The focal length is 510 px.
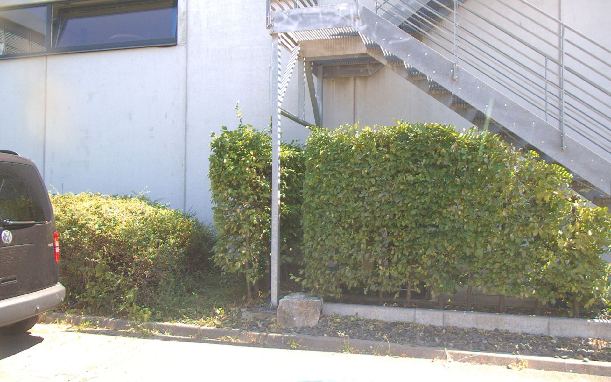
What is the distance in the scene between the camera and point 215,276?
688 centimetres

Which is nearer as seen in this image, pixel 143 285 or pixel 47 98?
pixel 143 285

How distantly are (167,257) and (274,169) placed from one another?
157 cm

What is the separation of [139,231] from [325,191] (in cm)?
223

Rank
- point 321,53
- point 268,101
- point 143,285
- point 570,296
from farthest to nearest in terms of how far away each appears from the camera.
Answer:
point 268,101 > point 321,53 > point 143,285 > point 570,296

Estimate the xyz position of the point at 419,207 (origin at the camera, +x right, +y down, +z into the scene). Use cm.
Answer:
(112, 19, 527)

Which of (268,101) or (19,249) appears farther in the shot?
(268,101)

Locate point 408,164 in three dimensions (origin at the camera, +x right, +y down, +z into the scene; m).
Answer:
(1.01, -0.23, 5.28)

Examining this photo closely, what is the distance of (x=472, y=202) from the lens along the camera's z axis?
5173 millimetres

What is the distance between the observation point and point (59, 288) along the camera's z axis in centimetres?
536

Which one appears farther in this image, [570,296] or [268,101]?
[268,101]

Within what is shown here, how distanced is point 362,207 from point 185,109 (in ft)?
14.3

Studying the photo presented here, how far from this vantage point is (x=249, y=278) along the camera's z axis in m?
7.00

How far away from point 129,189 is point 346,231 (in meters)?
4.86

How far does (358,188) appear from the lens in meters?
5.53

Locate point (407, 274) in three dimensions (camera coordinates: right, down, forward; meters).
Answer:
(1.02, 0.86, 5.38)

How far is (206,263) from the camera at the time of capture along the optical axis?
287 inches

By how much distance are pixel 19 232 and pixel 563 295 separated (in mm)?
5157

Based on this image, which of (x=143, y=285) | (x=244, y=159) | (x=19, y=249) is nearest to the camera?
(x=19, y=249)

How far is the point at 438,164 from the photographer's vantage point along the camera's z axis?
17.4ft

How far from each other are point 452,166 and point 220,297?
3.07 m

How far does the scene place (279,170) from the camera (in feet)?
19.0

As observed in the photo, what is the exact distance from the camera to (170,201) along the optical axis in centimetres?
862
